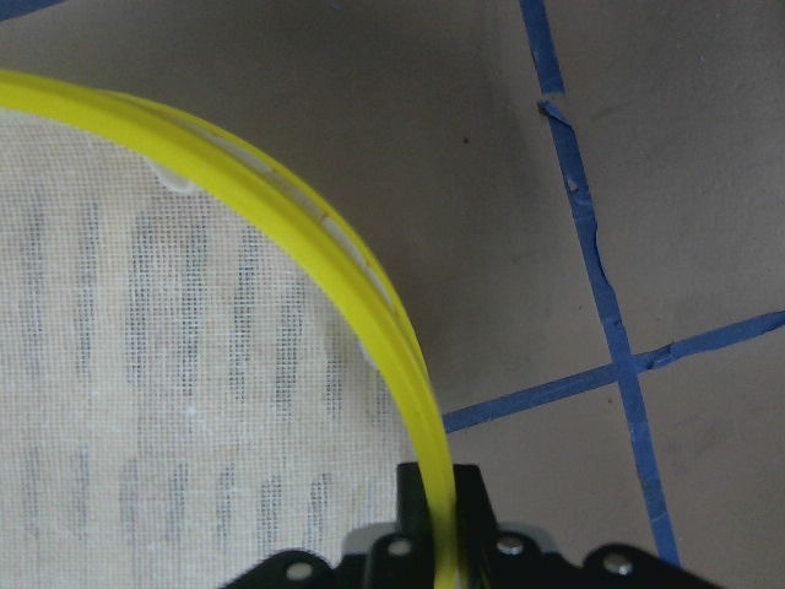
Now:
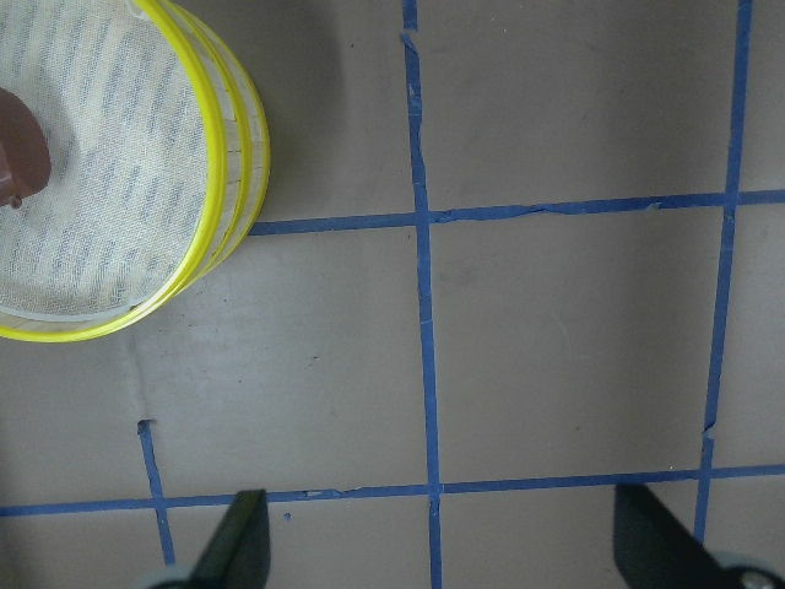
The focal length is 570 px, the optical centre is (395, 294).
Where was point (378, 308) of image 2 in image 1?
[582, 516]
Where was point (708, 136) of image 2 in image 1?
out of view
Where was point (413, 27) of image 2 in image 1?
[557, 88]
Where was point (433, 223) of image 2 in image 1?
[644, 372]
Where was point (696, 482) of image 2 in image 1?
out of view
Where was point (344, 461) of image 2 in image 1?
out of view
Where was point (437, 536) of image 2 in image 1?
out of view
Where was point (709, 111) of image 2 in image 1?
out of view
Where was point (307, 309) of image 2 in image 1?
hidden
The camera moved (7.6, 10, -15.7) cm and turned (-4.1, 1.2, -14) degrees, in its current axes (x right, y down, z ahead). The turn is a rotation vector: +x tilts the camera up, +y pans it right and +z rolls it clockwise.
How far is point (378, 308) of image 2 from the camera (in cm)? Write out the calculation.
In image 1: (582, 516)
Lens distortion: small
Without the rotation = (582, 516) rotated by (4.1, -1.2, 14) degrees = (512, 505)
Disparity in y = 505 - 308 = 197 px
Pixels from centre = 505 - 294 = 211 px
Depth = (focal length × move down - pixels from centre × move ahead) / disparity = (570 × 10 - 211 × (-15.7)) / 197 = (5700 - (-3312.7)) / 197 = 9012.7 / 197 = 45.7 cm
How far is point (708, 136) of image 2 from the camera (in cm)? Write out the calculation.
In image 1: out of view, so can't triangulate
Estimated depth ≈ 42.3 cm
